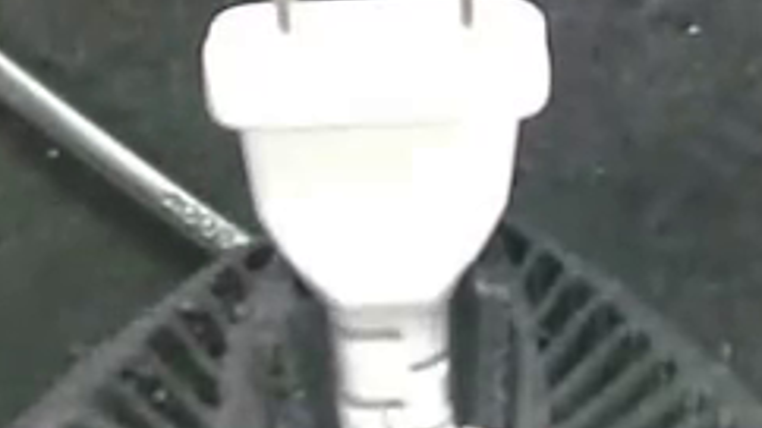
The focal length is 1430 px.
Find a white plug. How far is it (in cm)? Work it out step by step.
Position in the image: (376, 111)
Edges: (206, 86), (510, 167)
Apparent size = √((510 − 206)² + (167 − 86)²) = 315 px
Real size ≈ 2.5 cm
Distance from the camera = focal length × real size ÷ apparent size = 1430 × 2.5 ÷ 315 = 11.3 cm
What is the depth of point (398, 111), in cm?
11.0
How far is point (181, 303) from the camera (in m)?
0.112
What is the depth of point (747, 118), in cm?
16.7
